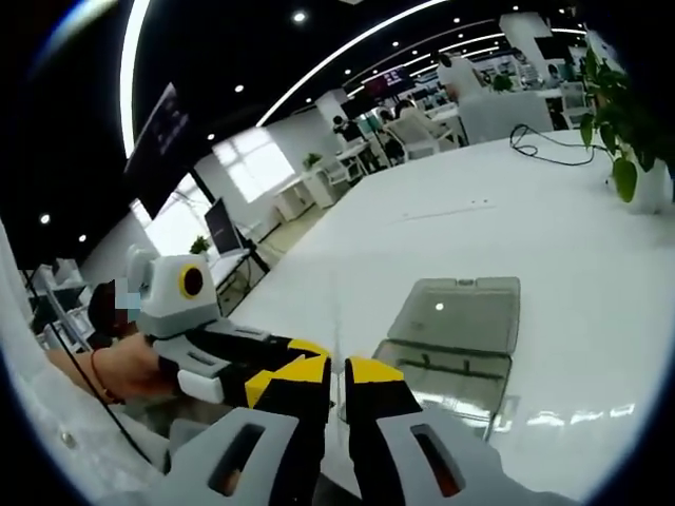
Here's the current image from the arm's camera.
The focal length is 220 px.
Q1. From point column 322, row 205, how far is point column 276, row 172? I need it in m.
A1. 1.92

Q2. For my depth test, please say which of point column 360, row 118 and the divider at column 338, row 316 is the farther object.
A2. point column 360, row 118

Q3. How far away does point column 322, row 205 sit from the point where this was shot? I need it in m.
A3. 4.06

Q4. Estimate the camera's range to point column 434, row 153. I need it in m.
A4. 1.72

Q5. depth of point column 276, row 172
I need it in m.
A5. 5.05

Q6. What's the as-the-crow-flies distance from the divider at column 338, row 316 to point column 360, row 118? I need it in m.
A6. 3.71

Q7. Estimate the distance between the camera and point column 174, row 188. I need it in m.
A7. 0.71

Q8. Tell me how far into the scene point column 226, row 124 sits, measured from the camera. I need it in m.
A8. 3.99

